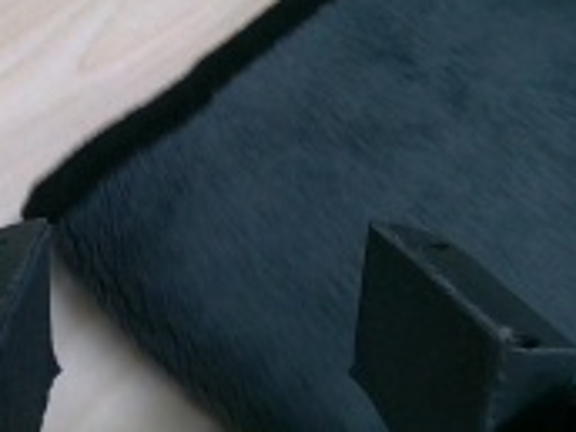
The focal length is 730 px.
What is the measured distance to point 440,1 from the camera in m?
0.208

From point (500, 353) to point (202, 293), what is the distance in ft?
0.276

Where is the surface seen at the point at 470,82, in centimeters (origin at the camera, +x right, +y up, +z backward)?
(4.4, 3.3, -19.4)

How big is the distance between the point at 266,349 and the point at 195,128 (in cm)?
5.6

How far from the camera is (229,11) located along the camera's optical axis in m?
0.203

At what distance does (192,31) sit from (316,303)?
89 millimetres

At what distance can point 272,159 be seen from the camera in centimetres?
16.9

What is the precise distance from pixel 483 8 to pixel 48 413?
0.155 meters

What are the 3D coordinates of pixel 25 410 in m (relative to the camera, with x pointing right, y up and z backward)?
(-0.031, -0.023, -0.081)

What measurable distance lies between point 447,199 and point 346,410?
0.058m

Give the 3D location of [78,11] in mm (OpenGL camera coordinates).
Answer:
(-57, 56, -193)

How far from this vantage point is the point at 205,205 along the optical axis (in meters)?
0.160

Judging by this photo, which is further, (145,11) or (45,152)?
(145,11)

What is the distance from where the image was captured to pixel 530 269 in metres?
0.168

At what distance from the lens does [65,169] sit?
0.159 meters

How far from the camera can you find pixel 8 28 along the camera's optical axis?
0.605 feet

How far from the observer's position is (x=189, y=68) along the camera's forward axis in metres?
0.184

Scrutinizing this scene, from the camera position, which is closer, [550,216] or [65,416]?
[65,416]

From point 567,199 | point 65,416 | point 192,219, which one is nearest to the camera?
point 65,416

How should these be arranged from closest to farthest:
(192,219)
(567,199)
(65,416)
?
(65,416), (192,219), (567,199)

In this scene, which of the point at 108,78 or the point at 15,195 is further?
the point at 108,78

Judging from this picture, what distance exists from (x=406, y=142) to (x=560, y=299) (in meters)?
0.047

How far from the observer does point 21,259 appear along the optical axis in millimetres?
86
